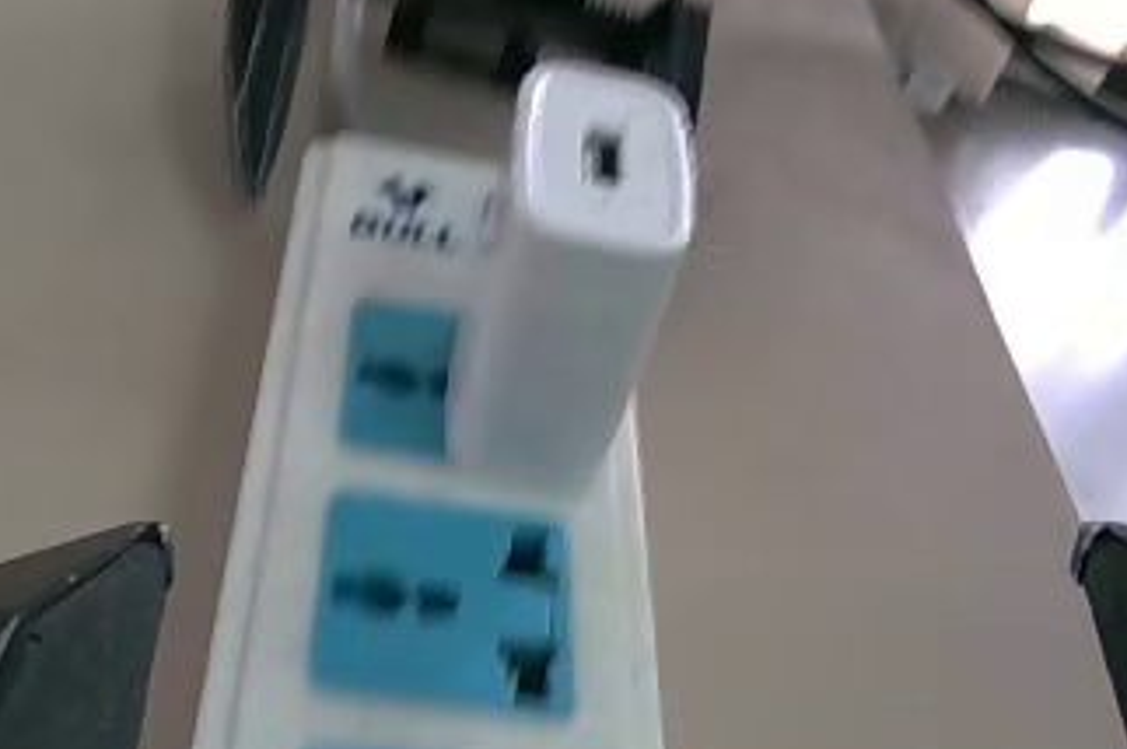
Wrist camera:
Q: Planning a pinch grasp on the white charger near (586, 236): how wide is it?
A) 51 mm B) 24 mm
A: B
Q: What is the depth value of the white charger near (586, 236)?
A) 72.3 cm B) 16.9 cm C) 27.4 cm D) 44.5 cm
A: B
